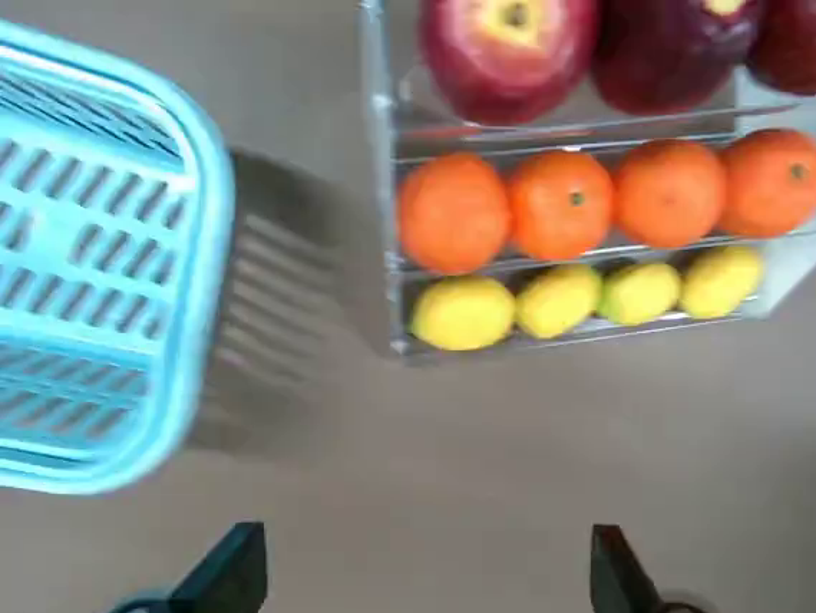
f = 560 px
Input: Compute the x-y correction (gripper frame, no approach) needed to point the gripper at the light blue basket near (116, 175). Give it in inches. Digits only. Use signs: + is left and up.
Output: [+10.6, +6.1]
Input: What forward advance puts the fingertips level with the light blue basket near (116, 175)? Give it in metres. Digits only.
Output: 0.299
